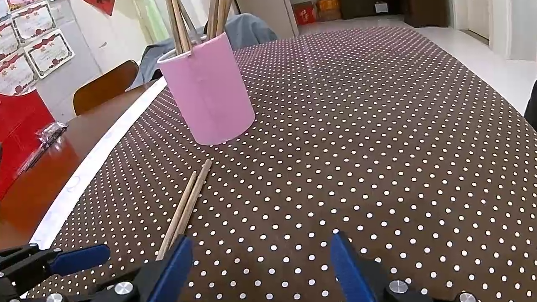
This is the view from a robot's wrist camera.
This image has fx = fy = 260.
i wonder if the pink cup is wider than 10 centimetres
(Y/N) N
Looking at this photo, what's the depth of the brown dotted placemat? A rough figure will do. Approx. 24 centimetres
